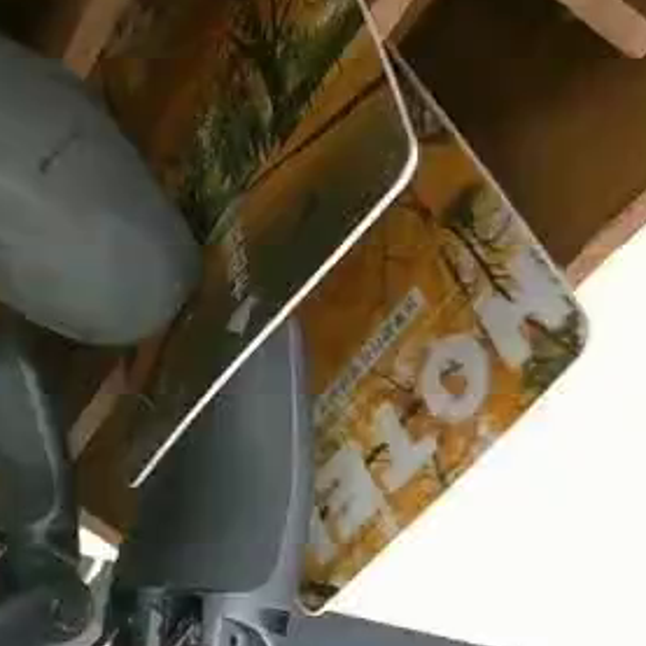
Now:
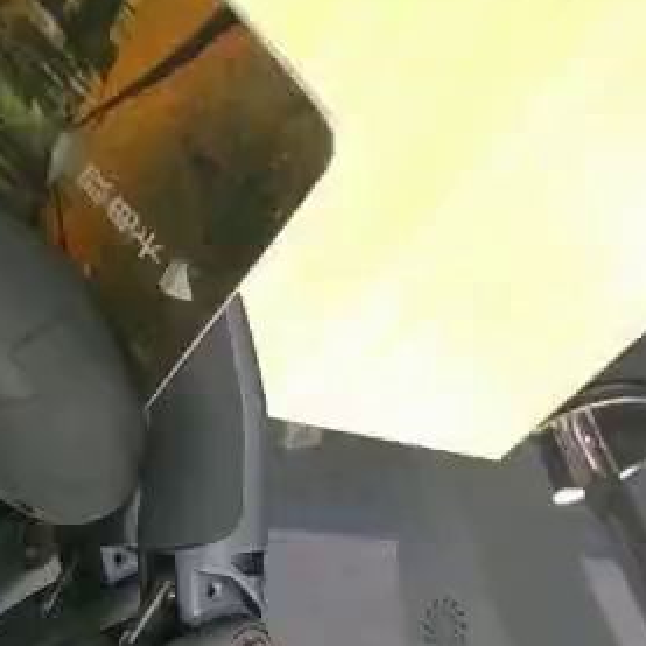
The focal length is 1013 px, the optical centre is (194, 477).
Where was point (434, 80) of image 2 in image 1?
out of view
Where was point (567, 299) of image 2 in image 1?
out of view
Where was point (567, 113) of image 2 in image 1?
out of view
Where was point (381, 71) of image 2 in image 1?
out of view
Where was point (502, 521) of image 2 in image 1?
out of view
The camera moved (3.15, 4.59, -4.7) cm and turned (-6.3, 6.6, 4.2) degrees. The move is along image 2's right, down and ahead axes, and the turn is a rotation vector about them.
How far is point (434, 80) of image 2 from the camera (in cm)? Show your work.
Match in image 1: out of view, so can't triangulate
Depth ≈ 36.2 cm
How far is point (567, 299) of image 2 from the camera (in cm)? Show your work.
Match in image 1: out of view, so can't triangulate
Depth ≈ 47.2 cm
